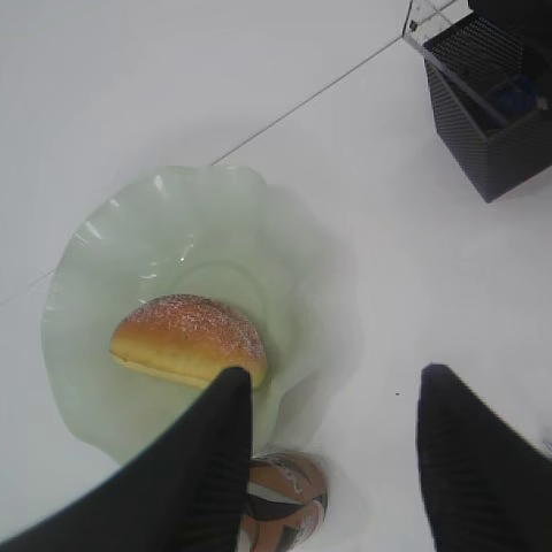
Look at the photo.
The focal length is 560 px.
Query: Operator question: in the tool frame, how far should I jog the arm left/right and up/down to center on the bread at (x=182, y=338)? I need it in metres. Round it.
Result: 0.10 m to the left and 0.11 m down
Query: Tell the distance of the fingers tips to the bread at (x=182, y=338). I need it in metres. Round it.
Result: 0.27 m
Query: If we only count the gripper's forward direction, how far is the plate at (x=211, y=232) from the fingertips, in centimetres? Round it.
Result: 32 cm
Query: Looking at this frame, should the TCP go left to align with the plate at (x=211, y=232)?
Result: yes
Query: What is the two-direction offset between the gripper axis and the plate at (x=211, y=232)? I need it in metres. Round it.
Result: 0.09 m to the left and 0.07 m down
